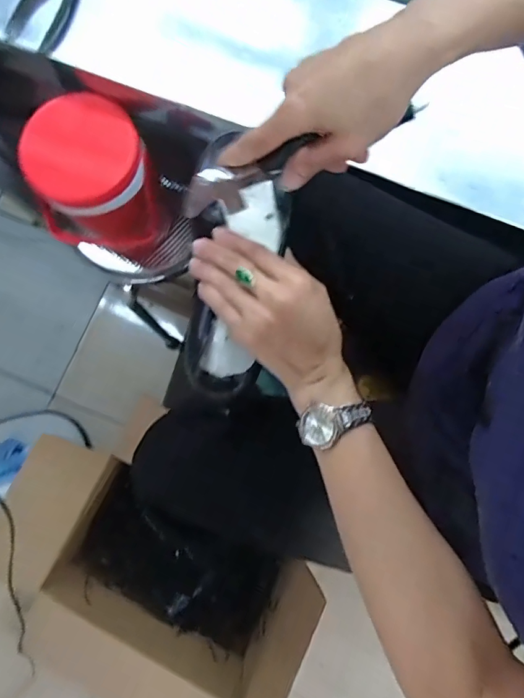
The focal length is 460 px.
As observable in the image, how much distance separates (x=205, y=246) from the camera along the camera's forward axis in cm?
37.0

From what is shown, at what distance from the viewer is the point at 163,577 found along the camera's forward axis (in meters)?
1.113

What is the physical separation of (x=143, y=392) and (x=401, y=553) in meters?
1.053

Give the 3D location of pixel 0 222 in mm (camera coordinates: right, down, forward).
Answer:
(-766, -379, 1331)

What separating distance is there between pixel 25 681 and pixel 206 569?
0.550 metres

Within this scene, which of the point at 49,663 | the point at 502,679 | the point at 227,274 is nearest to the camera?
the point at 502,679

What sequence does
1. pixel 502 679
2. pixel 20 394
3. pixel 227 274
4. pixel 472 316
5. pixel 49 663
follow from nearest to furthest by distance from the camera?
pixel 502 679 < pixel 227 274 < pixel 472 316 < pixel 49 663 < pixel 20 394

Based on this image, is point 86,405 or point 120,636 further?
point 86,405

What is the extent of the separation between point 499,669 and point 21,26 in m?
0.747

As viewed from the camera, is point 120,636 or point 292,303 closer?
point 292,303

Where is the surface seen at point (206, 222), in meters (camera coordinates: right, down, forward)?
(-0.047, -0.109, 0.378)

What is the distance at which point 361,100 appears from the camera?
0.835 ft

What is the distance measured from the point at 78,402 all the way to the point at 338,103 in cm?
116.1

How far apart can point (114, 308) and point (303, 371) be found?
1.059 meters

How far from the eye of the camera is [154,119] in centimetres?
56.7

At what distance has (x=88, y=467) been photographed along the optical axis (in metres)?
0.943

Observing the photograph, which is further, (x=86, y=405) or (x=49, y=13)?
(x=86, y=405)

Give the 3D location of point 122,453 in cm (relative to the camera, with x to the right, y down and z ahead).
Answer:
(-35.3, 25.4, 121.7)

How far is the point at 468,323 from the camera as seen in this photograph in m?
0.445

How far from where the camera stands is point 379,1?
52.4 cm

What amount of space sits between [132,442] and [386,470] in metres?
0.998

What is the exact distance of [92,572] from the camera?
113.7 cm

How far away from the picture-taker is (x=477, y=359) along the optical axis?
1.326 ft
